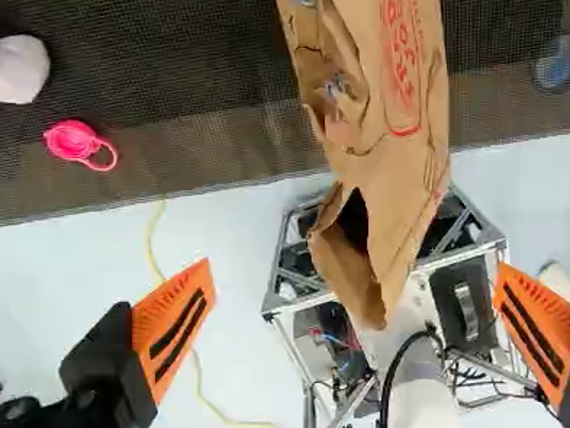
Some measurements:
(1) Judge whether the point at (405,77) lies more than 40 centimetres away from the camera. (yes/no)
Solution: no
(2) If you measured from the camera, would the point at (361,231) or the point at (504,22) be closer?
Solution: Should be the point at (361,231).
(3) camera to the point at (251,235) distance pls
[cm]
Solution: That's 135.2 centimetres.
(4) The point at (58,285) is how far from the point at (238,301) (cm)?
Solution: roughly 65.5 centimetres
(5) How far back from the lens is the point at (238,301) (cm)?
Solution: Roughly 149.4 centimetres from the viewpoint.
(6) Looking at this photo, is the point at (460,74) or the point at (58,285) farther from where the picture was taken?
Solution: The point at (58,285) is deeper.
